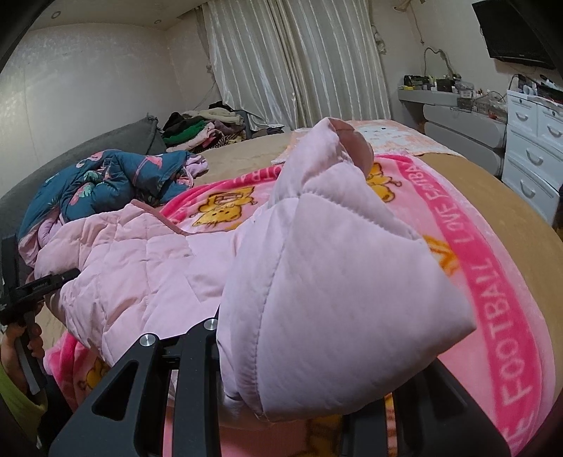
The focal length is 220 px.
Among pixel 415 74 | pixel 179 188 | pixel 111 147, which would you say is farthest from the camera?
pixel 415 74

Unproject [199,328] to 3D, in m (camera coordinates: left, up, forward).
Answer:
(0.032, -0.039, 0.075)

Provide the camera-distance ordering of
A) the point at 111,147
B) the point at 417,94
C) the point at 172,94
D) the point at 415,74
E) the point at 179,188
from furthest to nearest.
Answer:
the point at 172,94 → the point at 415,74 → the point at 417,94 → the point at 111,147 → the point at 179,188

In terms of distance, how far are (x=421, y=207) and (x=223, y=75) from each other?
284.4cm

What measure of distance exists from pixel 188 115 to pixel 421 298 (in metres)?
2.660

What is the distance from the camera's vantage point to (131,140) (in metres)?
1.540

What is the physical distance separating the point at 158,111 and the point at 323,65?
2095 mm

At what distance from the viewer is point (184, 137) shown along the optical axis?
1.919 meters

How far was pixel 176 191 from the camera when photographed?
883 mm

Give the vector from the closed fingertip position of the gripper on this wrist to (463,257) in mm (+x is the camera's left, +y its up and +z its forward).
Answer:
(-289, -6, 118)

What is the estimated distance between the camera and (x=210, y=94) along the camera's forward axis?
2.384m

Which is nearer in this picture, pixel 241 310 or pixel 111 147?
pixel 241 310

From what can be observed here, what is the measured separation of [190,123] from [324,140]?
233.1 centimetres

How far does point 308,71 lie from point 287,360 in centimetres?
282.1

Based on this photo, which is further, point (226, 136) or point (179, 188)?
point (226, 136)

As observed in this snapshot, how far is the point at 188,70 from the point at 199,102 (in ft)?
1.900

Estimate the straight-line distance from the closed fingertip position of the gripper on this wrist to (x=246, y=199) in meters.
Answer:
0.538

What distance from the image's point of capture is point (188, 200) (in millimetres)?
739

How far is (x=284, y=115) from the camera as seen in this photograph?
245.5cm

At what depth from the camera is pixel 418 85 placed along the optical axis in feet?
5.768

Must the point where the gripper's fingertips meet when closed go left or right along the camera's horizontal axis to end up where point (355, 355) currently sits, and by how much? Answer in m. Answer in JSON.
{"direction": "right", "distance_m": 0.018}

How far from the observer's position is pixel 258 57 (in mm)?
2025

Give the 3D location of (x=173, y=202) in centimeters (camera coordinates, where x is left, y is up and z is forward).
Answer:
(39.7, 10.6, 73.5)

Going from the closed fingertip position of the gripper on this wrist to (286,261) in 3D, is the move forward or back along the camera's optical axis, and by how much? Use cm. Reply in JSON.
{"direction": "back", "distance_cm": 6.5}

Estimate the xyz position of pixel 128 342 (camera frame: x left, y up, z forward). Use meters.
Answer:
(0.110, -0.082, 0.112)

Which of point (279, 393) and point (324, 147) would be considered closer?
point (279, 393)

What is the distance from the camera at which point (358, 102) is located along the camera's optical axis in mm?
2220
